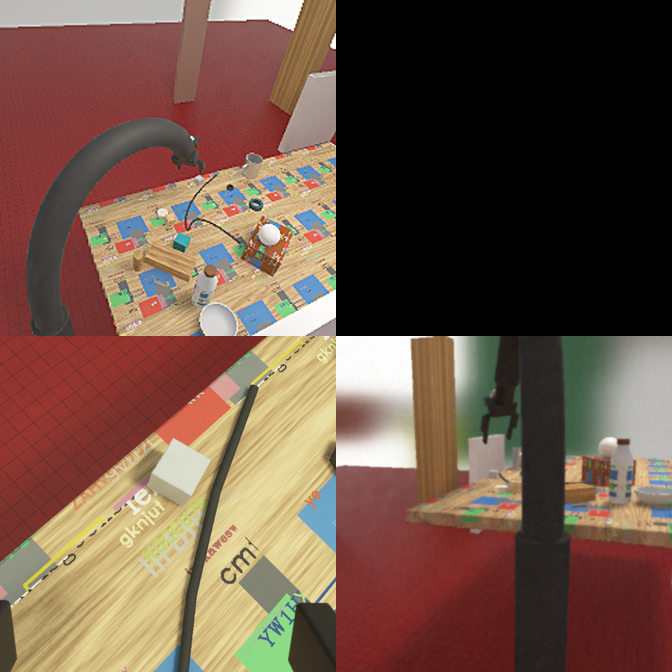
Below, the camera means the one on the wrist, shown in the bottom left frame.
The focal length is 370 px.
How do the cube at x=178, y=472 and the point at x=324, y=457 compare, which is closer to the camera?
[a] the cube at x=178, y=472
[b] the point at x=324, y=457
a
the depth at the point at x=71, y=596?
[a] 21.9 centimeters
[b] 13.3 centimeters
a
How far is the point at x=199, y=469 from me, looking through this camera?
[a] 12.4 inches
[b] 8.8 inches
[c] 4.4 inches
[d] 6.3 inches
b
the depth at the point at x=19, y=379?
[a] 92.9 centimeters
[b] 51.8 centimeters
a
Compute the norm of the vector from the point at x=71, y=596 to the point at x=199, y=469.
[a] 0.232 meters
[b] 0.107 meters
b
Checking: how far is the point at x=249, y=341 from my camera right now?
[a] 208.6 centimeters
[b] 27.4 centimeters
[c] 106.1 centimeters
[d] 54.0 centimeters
c
